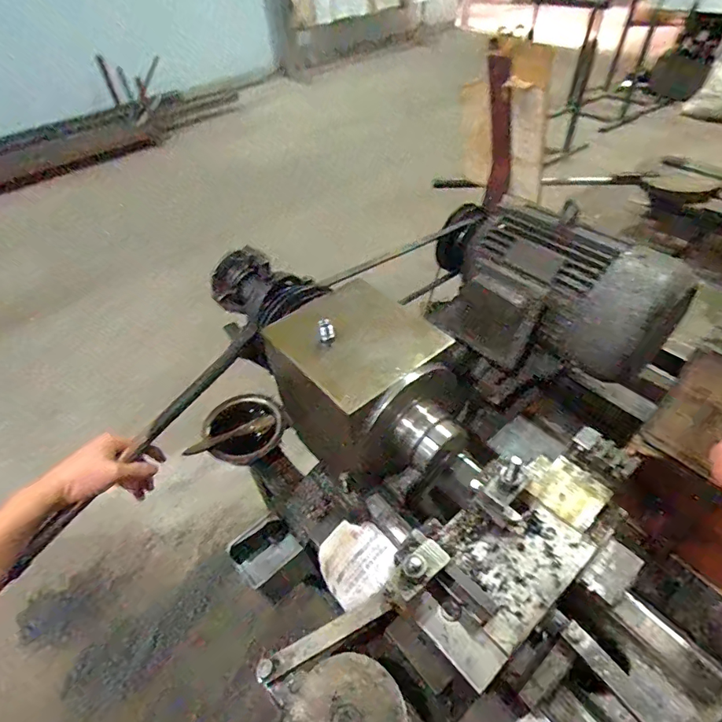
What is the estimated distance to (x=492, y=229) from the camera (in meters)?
0.762

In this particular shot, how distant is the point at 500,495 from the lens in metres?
0.436

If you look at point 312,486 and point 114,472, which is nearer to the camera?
point 114,472

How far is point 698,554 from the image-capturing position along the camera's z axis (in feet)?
1.840

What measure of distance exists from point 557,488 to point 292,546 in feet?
1.341

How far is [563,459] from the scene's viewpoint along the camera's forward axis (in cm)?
54.6

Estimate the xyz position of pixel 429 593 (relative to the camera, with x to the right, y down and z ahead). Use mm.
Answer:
(63, 216, 415)

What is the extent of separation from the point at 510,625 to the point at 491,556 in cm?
6.0

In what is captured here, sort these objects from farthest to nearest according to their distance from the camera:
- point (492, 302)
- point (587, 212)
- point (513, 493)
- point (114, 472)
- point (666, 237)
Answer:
1. point (587, 212)
2. point (666, 237)
3. point (492, 302)
4. point (114, 472)
5. point (513, 493)

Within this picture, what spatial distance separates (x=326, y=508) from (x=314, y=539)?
1.96 inches

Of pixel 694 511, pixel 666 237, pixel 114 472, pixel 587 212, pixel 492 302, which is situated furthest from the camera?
pixel 587 212

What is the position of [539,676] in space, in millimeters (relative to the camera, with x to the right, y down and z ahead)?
(165, 292, 413)

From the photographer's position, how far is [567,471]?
0.542 meters

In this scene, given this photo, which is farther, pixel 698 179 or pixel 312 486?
pixel 698 179

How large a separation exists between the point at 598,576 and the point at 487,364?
346mm

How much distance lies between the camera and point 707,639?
53.7 cm

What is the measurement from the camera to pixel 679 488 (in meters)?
0.575

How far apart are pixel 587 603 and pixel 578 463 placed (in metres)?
0.150

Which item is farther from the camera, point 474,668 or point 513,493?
point 513,493

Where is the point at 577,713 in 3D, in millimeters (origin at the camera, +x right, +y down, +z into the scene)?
(196, 320, 404)

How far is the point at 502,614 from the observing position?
0.395 meters

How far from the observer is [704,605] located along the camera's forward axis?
54.7 centimetres

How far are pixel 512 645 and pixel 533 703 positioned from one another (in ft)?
0.241
